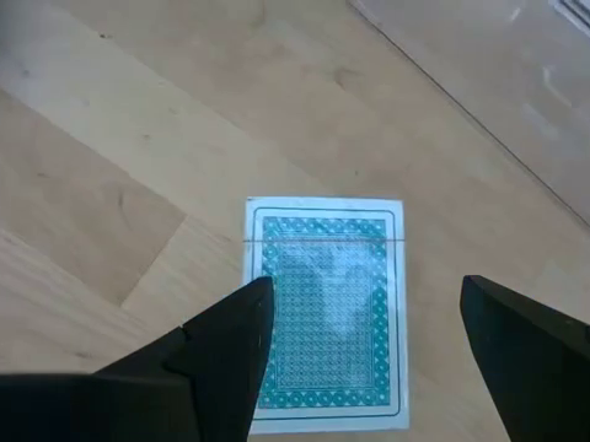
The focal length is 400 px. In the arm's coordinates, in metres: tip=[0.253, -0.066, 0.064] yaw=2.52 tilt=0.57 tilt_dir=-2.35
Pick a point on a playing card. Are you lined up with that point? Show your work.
Playing card: pixel (323, 241)
Spot straight below the gripper: (337, 294)
Offset right in the image ≈ -0.006 m
Offset up in the image ≈ 0.023 m
Image right, in the arm's axes = (cos(yaw), sin(yaw)) = (cos(2.52), sin(2.52)) = (-0.813, 0.582)
Image up, in the arm's axes = (-sin(yaw), cos(yaw)) = (-0.582, -0.813)
Move = offset right * image right + offset up * image up = -0.006 * (-0.813, 0.582) + 0.023 * (-0.582, -0.813) = (-0.009, -0.022) m
Target = tip + move = (0.253, -0.066) + (-0.009, -0.022) = (0.244, -0.088) m
Length of the move = sqrt((-0.009)^2 + (-0.022)^2) = 0.024 m
Lined up (within 0.02 m)? 0.024 >= 0.02, so no
